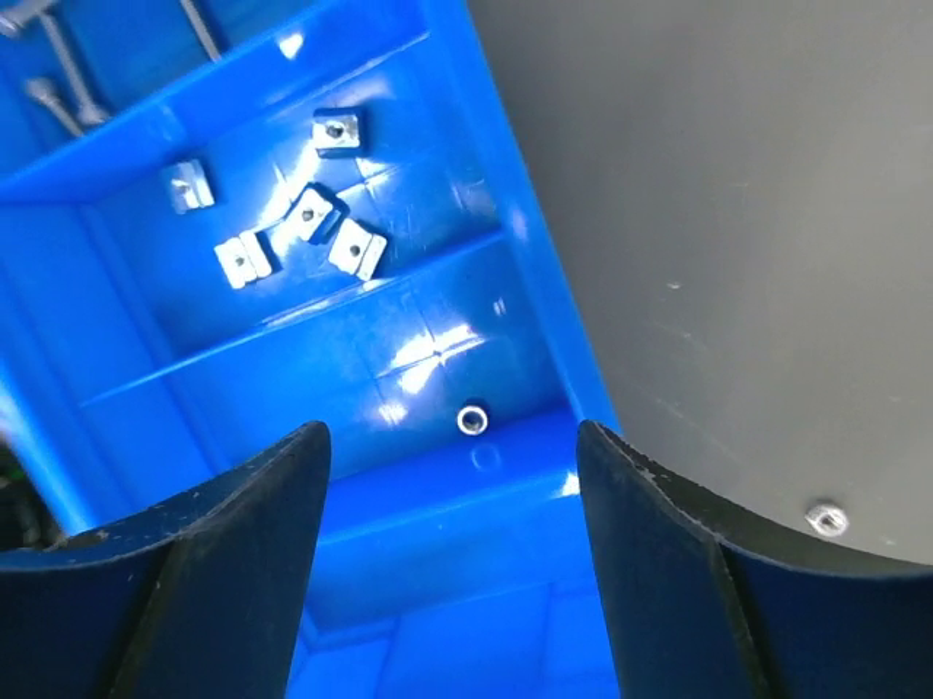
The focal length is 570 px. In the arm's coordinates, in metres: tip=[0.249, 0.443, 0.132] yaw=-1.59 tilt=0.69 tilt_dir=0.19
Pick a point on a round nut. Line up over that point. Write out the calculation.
Round nut: pixel (471, 421)
Going straight down, the gripper lands at: (495, 354)
Offset right in the image ≈ -0.010 m
Offset up in the image ≈ -0.032 m
Image right, in the arm's axes = (cos(yaw), sin(yaw)) = (cos(-1.59), sin(-1.59)) = (-0.019, -1.000)
Image up, in the arm's axes = (-sin(yaw), cos(yaw)) = (1.000, -0.019)
Move = offset right × image right + offset up × image up = -0.010 × (-0.019, -1.000) + (-0.032) × (1.000, -0.019) = (-0.032, 0.011) m
Goal = tip + move = (0.249, 0.443) + (-0.032, 0.011) = (0.217, 0.454) m
Length of the move = √((-0.032)² + 0.011²) = 0.034 m
Lined up before moving (within 0.02 m)? 0.034 ≥ 0.02, so no
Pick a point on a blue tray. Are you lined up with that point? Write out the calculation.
Blue tray: pixel (503, 190)
Going straight down, the gripper lands at: (495, 354)
Offset right in the image ≈ 0.011 m
Offset up in the image ≈ 0.061 m
Image right, in the arm's axes = (cos(yaw), sin(yaw)) = (cos(-1.59), sin(-1.59)) = (-0.019, -1.000)
Image up, in the arm's axes = (-sin(yaw), cos(yaw)) = (1.000, -0.019)
Move = offset right × image right + offset up × image up = 0.011 × (-0.019, -1.000) + 0.061 × (1.000, -0.019) = (0.061, -0.012) m
Goal = tip + move = (0.249, 0.443) + (0.061, -0.012) = (0.310, 0.431) m
Length of the move = √(0.061² + (-0.012)²) = 0.062 m
Lined up (within 0.02 m)? 0.062 ≥ 0.02, so no
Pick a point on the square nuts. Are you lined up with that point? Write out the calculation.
Square nuts: pixel (312, 214)
Going straight down, the gripper lands at: (495, 354)
Offset right in the image ≈ -0.077 m
Offset up in the image ≈ 0.058 m
Image right, in the arm's axes = (cos(yaw), sin(yaw)) = (cos(-1.59), sin(-1.59)) = (-0.019, -1.000)
Image up, in the arm's axes = (-sin(yaw), cos(yaw)) = (1.000, -0.019)
Move = offset right × image right + offset up × image up = -0.077 × (-0.019, -1.000) + 0.058 × (1.000, -0.019) = (0.059, 0.076) m
Goal = tip + move = (0.249, 0.443) + (0.059, 0.076) = (0.308, 0.519) m
Length of the move = √(0.059² + 0.076²) = 0.096 m
Lined up (within 0.02 m)? 0.096 ≥ 0.02, so no
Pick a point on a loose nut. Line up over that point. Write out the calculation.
Loose nut: pixel (828, 517)
Going straight down, the gripper lands at: (495, 354)
Offset right in the image ≈ 0.147 m
Offset up in the image ≈ -0.069 m
Image right, in the arm's axes = (cos(yaw), sin(yaw)) = (cos(-1.59), sin(-1.59)) = (-0.019, -1.000)
Image up, in the arm's axes = (-sin(yaw), cos(yaw)) = (1.000, -0.019)
Move = offset right × image right + offset up × image up = 0.147 × (-0.019, -1.000) + (-0.069) × (1.000, -0.019) = (-0.072, -0.146) m
Goal = tip + move = (0.249, 0.443) + (-0.072, -0.146) = (0.177, 0.297) m
Length of the move = √((-0.072)² + (-0.146)²) = 0.163 m
Lined up before moving (within 0.02 m)? 0.163 ≥ 0.02, so no
